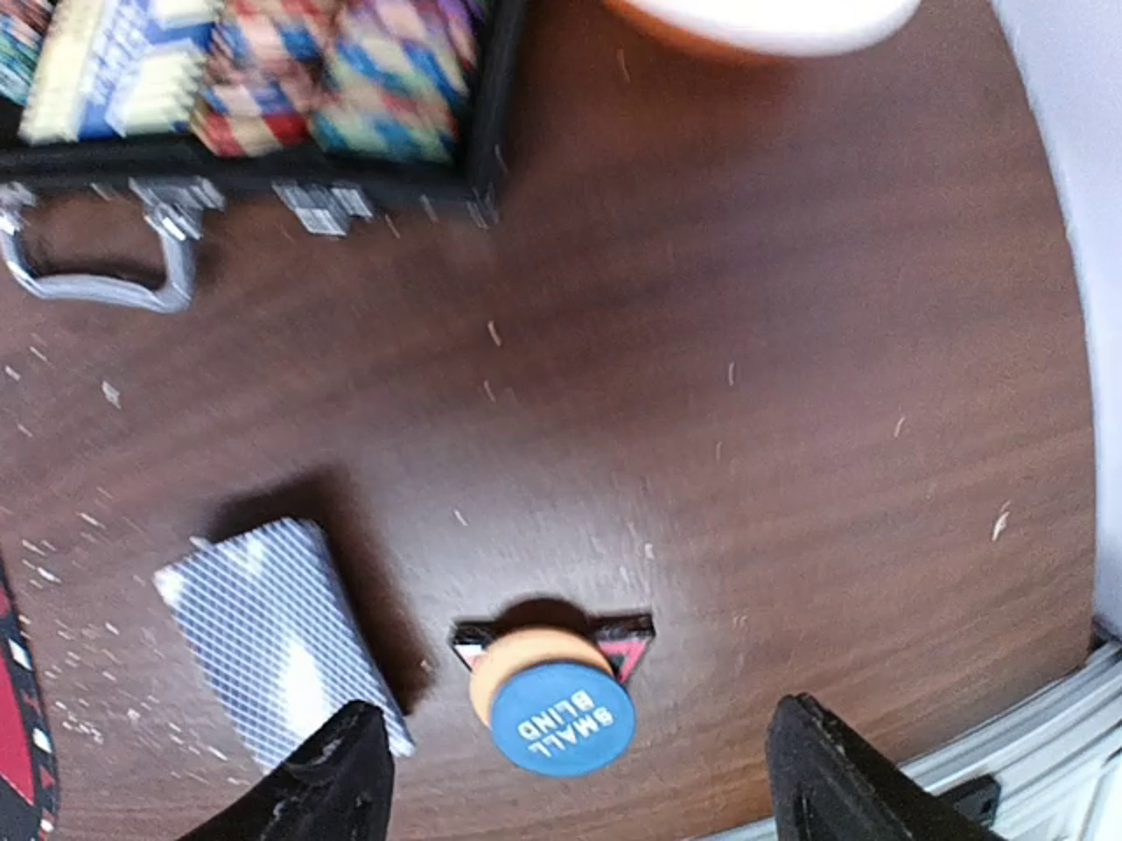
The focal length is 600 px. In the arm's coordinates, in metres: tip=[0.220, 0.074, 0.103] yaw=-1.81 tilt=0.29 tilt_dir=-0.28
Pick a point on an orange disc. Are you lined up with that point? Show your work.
Orange disc: at (532, 647)
Going straight down, the gripper lands at: (572, 548)
Gap right in the image ≈ -0.014 m
Gap up in the image ≈ -0.028 m
Image right, in the arm's axes = (cos(yaw), sin(yaw)) = (cos(-1.81), sin(-1.81)) = (-0.237, -0.972)
Image up, in the arm's axes = (-sin(yaw), cos(yaw)) = (0.972, -0.237)
Move = gap right × image right + gap up × image up = -0.014 × (-0.237, -0.972) + (-0.028) × (0.972, -0.237) = (-0.024, 0.020) m
Target = tip + move = (0.220, 0.074) + (-0.024, 0.020) = (0.196, 0.094) m
Length of the move = √((-0.024)² + 0.020²) = 0.031 m
Lined up (within 0.02 m)? 0.031 ≥ 0.02, so no
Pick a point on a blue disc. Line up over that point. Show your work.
Blue disc: at (563, 717)
Going straight down, the gripper lands at: (572, 548)
Gap right in the image ≈ -0.004 m
Gap up in the image ≈ -0.054 m
Image right, in the arm's axes = (cos(yaw), sin(yaw)) = (cos(-1.81), sin(-1.81)) = (-0.237, -0.972)
Image up, in the arm's axes = (-sin(yaw), cos(yaw)) = (0.972, -0.237)
Move = gap right × image right + gap up × image up = -0.004 × (-0.237, -0.972) + (-0.054) × (0.972, -0.237) = (-0.052, 0.017) m
Target = tip + move = (0.220, 0.074) + (-0.052, 0.017) = (0.168, 0.091) m
Length of the move = √((-0.052)² + 0.017²) = 0.055 m
Lined up already (within 0.02 m)? 0.055 ≥ 0.02, so no
